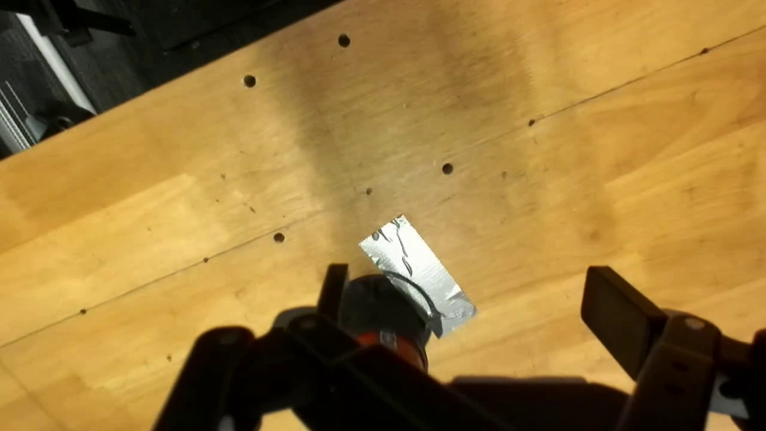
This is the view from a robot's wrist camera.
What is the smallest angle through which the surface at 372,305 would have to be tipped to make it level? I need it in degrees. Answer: 84
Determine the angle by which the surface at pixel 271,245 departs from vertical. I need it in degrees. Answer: 90
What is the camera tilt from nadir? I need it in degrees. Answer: 19
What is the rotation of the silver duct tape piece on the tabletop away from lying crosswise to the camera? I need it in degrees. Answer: 53
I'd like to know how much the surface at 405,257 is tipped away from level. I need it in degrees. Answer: 1
